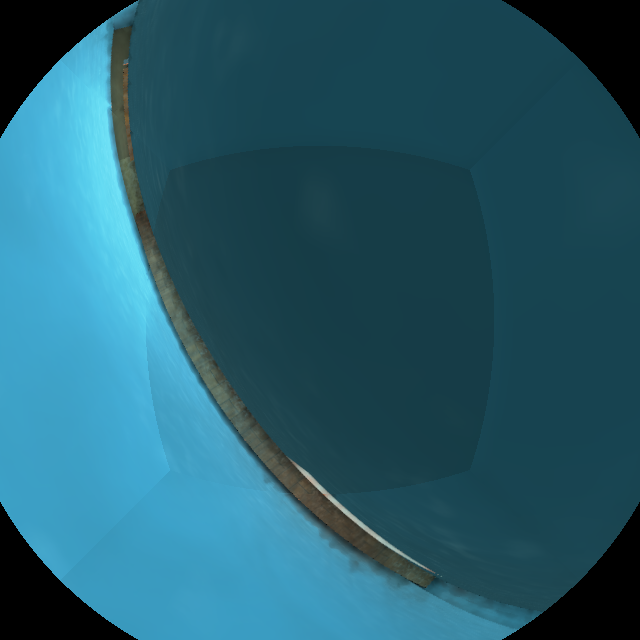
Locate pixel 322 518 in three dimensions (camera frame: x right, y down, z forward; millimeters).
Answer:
(20, 1558, 1250)

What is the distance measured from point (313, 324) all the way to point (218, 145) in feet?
0.348

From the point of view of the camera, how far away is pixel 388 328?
6.4 cm

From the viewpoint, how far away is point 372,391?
3.49 inches

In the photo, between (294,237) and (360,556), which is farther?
(360,556)

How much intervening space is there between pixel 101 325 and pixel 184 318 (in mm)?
1706

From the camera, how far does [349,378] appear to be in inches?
3.85

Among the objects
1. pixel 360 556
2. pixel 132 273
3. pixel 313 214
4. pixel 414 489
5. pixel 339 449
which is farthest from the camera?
pixel 360 556

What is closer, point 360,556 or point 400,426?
point 400,426

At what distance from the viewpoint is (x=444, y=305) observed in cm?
4.6

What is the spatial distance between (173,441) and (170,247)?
0.511 metres

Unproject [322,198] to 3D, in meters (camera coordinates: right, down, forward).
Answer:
(0.001, -0.035, 0.057)

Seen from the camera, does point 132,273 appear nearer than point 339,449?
No

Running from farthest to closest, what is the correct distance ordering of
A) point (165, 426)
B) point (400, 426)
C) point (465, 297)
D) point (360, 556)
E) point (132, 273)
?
1. point (360, 556)
2. point (132, 273)
3. point (165, 426)
4. point (400, 426)
5. point (465, 297)

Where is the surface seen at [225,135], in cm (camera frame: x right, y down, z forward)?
(-4.5, -8.8, 7.3)

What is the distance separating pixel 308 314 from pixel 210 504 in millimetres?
382

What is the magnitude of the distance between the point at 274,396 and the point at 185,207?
250mm

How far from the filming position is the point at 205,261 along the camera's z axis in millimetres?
208

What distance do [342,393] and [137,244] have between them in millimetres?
2398

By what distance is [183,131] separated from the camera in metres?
0.105

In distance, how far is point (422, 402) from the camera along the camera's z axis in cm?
6.8

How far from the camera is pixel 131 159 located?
56.87 inches

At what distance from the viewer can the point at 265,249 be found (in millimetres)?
97
